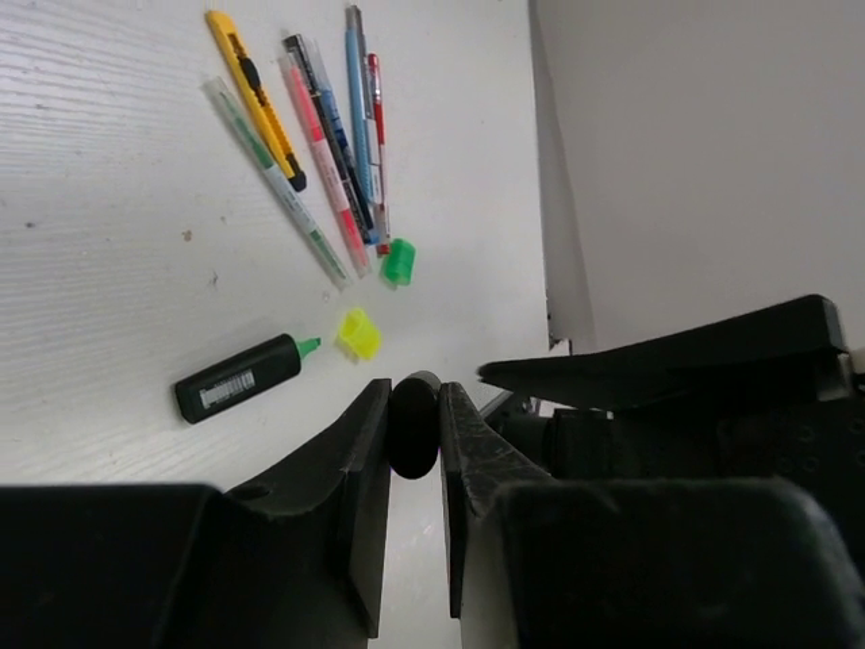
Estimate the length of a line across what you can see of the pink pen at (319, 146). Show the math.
True size ≈ 15.1 cm
Opposite edges: (285, 55), (367, 273)
Size in pixels = √((367 - 285)² + (273 - 55)²) = 233 px
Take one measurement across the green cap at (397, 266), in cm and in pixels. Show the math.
True size ≈ 3.6 cm
Opposite edges: (395, 284), (402, 240)
Size in pixels = √((402 - 395)² + (284 - 240)²) = 45 px
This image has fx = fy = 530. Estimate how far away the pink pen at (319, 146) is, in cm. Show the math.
Distance from the camera = focal length · true size / size in pixels = 530 · 15.1 / 233 = 34.3 cm
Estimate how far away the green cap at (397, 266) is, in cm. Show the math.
Distance from the camera = focal length · true size / size in pixels = 530 · 3.6 / 45 = 42.4 cm
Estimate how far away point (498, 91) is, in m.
0.62
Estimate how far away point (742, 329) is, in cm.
18.8
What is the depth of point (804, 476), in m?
0.18
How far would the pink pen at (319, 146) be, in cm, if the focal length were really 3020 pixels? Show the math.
Distance from the camera = focal length · true size / size in pixels = 3020 · 15.1 / 233 = 195.7 cm
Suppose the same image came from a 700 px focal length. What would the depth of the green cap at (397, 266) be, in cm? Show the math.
Distance from the camera = focal length · true size / size in pixels = 700 · 3.6 / 45 = 56.0 cm
